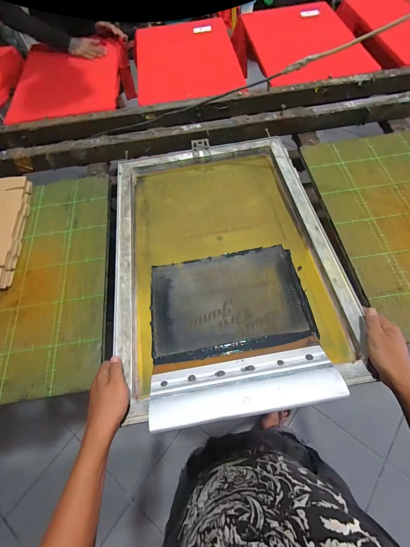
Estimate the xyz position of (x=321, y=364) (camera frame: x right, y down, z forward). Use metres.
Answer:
(0.189, 0.148, 0.430)

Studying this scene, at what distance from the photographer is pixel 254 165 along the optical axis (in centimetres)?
74.8

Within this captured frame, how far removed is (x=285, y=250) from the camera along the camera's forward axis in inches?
23.52

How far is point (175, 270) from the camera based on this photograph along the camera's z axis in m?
0.59

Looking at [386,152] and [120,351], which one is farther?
[386,152]

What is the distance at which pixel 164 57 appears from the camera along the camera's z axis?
3.563 feet

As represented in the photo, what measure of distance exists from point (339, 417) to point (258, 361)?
3.462ft

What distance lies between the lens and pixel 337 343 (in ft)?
1.62

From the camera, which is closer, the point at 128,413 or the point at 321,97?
the point at 128,413

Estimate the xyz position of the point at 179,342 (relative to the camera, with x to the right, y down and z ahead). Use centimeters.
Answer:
(-4.9, 13.4, 51.1)

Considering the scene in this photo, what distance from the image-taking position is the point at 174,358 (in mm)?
492

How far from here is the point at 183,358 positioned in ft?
1.61

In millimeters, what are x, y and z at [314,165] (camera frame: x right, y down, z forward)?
(312, -308, 751)

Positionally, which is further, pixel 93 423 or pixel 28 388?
pixel 28 388

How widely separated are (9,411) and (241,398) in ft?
5.19

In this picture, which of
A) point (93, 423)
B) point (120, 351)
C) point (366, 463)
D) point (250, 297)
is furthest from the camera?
point (366, 463)

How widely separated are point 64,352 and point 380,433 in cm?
131.7

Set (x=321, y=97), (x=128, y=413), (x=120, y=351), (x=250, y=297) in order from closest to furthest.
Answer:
1. (x=128, y=413)
2. (x=120, y=351)
3. (x=250, y=297)
4. (x=321, y=97)

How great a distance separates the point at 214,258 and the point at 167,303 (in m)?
0.15

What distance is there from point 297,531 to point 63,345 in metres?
0.51

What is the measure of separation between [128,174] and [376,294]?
2.260ft

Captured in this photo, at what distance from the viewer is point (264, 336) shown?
511 millimetres

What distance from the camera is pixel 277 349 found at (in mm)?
477
